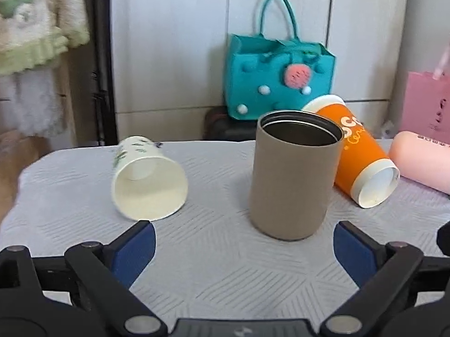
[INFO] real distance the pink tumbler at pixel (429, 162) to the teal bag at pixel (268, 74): 0.568m
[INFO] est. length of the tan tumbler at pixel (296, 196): 0.118m
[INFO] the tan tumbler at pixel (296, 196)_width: 0.071m
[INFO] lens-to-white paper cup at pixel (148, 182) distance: 0.319m
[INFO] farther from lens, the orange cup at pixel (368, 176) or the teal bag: the teal bag
